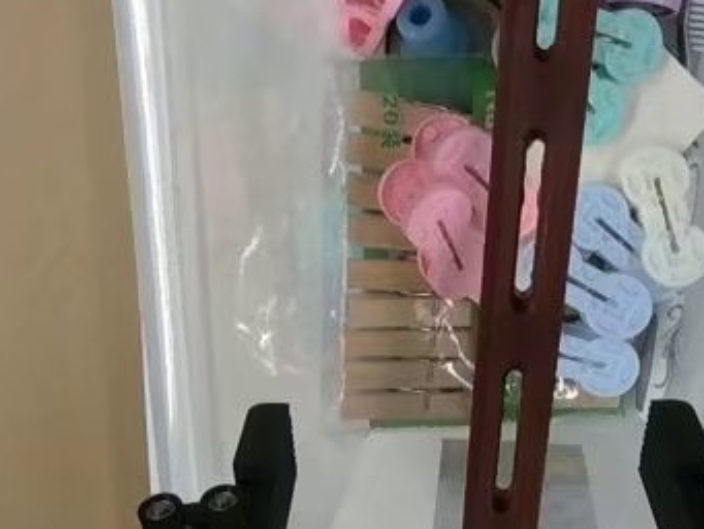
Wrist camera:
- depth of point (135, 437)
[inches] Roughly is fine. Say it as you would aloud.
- Eighteen inches.
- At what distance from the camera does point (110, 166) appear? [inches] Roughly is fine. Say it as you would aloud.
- Sixteen inches.
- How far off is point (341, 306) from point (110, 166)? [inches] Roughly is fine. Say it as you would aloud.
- Six inches.
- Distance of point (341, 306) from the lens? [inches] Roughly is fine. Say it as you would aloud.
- Thirteen inches.
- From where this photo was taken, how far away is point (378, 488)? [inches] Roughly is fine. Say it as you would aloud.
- Twelve inches.
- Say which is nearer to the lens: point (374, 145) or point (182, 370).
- Point (182, 370).
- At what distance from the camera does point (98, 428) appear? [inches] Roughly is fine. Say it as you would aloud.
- Eighteen inches.
